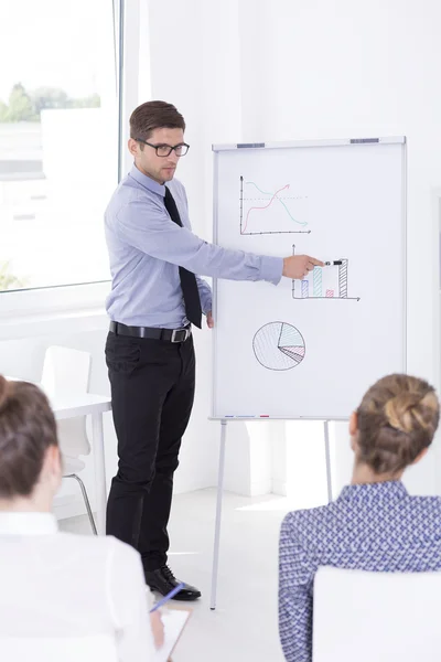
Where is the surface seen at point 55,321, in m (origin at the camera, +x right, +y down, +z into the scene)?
(-0.76, -0.04, 4.47)

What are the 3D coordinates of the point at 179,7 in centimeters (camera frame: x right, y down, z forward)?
(-20, -160, 477)

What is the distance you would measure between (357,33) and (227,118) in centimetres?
86

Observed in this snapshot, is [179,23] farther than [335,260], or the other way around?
[179,23]

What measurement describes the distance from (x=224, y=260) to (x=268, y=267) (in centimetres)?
15

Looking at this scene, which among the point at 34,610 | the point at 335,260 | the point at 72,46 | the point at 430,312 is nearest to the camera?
the point at 34,610

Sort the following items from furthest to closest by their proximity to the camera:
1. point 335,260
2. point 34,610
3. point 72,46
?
point 72,46 → point 335,260 → point 34,610

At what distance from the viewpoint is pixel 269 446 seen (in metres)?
4.89

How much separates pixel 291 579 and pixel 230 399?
165 centimetres

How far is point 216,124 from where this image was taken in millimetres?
4824

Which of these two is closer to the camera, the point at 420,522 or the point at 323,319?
the point at 420,522

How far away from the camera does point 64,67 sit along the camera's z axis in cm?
472

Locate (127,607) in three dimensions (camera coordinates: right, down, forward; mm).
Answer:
(-148, 438, 1529)

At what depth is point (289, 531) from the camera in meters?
1.79

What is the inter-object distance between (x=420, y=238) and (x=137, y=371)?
133 centimetres

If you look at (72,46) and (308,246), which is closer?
(308,246)

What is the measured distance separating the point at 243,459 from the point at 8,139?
1.94 m

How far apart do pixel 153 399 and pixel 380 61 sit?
1770 millimetres

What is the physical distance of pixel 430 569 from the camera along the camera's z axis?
5.76 feet

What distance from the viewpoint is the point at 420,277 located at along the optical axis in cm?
392

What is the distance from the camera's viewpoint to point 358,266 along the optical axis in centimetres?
332

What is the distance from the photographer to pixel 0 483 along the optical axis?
160cm

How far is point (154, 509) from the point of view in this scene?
11.7 ft
